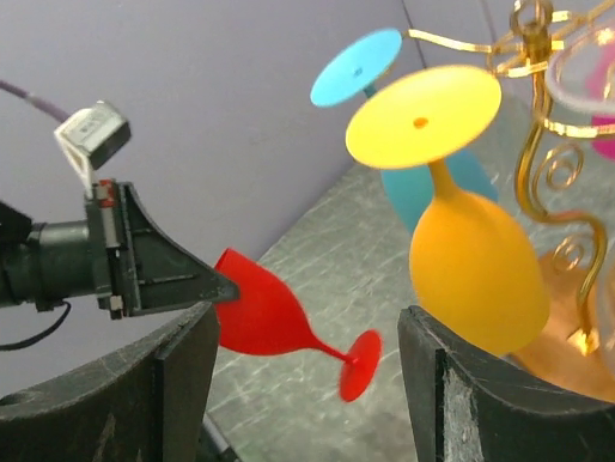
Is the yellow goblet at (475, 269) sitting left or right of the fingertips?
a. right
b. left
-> a. right
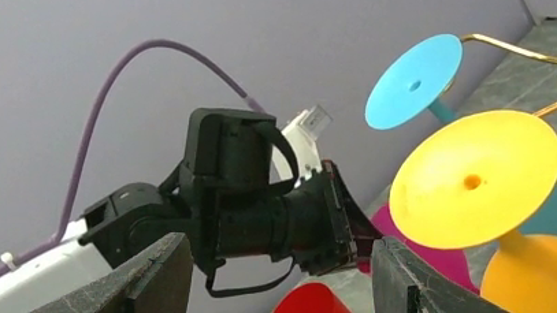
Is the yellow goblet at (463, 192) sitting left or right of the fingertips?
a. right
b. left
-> a. right
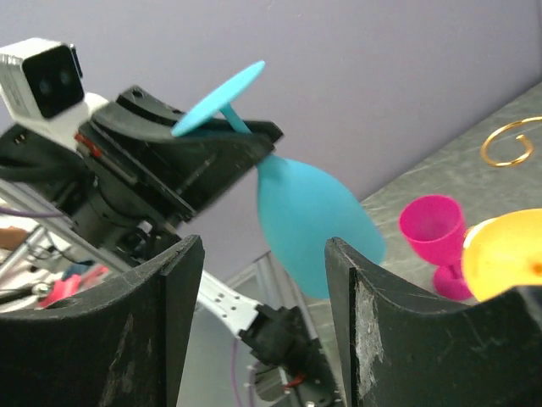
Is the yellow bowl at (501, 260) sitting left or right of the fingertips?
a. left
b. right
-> b. right
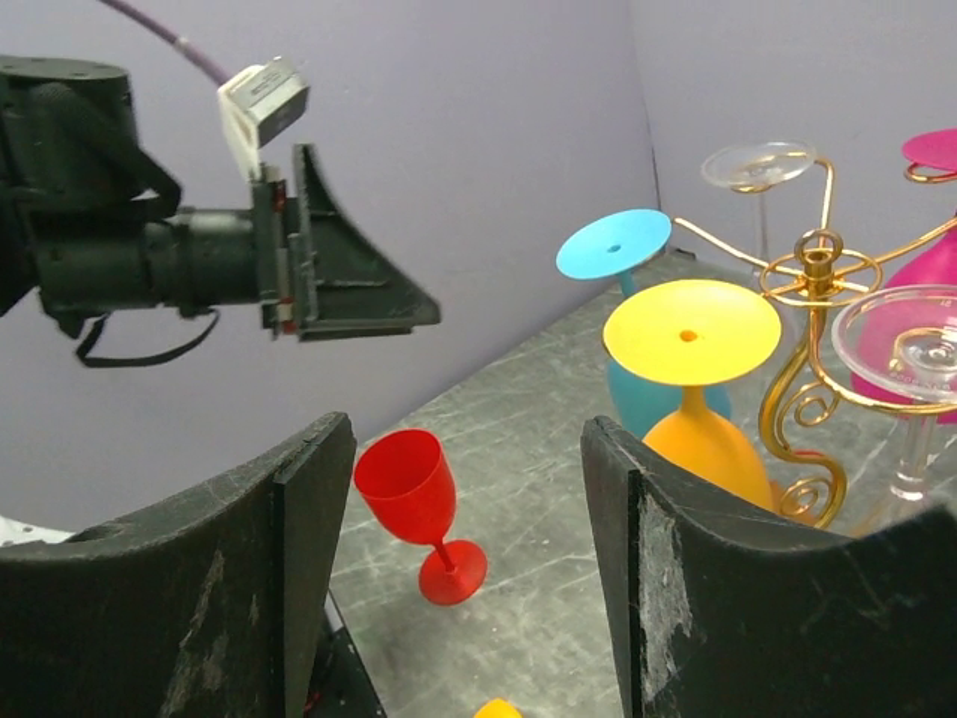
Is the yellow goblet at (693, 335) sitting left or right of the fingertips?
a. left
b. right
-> b. right
